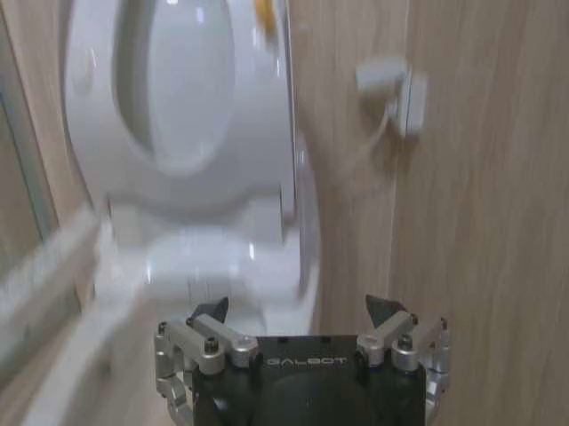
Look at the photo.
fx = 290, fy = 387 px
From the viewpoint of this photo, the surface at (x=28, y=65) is 725 mm away.
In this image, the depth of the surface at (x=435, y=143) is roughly 588 mm.
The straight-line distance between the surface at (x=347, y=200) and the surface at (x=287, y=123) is 397 mm.
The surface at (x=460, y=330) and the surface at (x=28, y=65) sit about 1091 mm from each other.
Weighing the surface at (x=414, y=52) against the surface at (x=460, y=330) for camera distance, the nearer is the surface at (x=460, y=330).
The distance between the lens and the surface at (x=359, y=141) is 727 mm.
